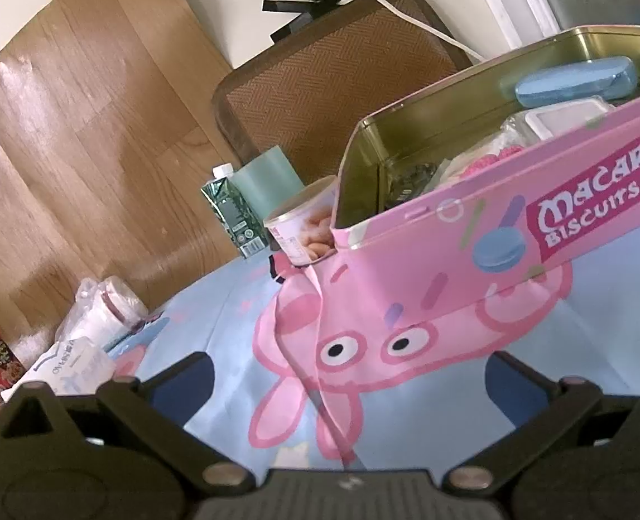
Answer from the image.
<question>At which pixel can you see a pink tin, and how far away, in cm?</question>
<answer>(553, 210), 18.0 centimeters</answer>
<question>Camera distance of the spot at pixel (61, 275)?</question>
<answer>That's 66.3 centimeters.</answer>
